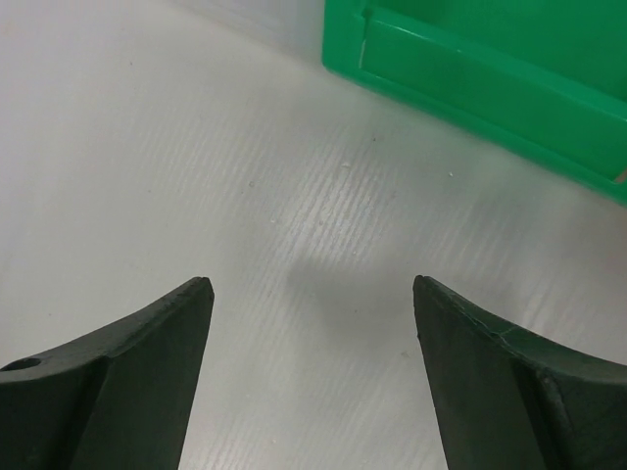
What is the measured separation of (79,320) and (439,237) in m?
0.196

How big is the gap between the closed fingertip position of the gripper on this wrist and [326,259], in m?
0.040

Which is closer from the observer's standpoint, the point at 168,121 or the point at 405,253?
the point at 405,253

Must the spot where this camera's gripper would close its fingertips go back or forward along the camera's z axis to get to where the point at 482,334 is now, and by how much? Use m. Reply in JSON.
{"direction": "back", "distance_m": 0.058}

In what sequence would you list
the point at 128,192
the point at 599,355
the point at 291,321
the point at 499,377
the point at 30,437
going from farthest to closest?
1. the point at 128,192
2. the point at 291,321
3. the point at 599,355
4. the point at 499,377
5. the point at 30,437

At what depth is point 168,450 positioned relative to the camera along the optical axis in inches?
4.17

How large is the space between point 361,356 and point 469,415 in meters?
0.091

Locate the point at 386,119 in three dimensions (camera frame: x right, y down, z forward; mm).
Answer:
(31, -48, 178)

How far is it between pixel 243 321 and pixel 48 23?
0.198 meters

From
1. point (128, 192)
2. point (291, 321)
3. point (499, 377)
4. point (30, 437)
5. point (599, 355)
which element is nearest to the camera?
point (30, 437)

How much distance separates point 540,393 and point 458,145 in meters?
0.123

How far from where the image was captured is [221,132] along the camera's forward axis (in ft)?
0.664

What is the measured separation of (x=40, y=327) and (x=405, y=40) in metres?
0.244

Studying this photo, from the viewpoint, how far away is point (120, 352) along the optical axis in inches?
3.24

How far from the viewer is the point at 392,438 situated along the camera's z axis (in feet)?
0.595

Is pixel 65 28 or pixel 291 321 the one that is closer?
pixel 291 321

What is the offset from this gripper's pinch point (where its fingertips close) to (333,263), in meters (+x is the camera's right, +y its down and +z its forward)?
(0.010, -0.005, 0.038)

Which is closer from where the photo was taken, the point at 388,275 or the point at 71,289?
the point at 388,275

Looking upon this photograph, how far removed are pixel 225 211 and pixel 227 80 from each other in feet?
0.204

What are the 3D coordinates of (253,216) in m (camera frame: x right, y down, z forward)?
(-0.028, -0.008, 0.199)

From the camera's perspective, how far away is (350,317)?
7.31 inches

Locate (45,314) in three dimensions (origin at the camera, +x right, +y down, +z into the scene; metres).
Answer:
(-0.153, 0.046, 0.241)

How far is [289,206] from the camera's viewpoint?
0.633 feet

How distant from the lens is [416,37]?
0.130m

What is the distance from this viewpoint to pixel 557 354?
0.260 feet

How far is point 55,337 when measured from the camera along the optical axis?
239mm

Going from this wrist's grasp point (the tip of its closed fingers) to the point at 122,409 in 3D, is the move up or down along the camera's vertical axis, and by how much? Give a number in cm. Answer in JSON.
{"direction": "down", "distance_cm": 1.7}
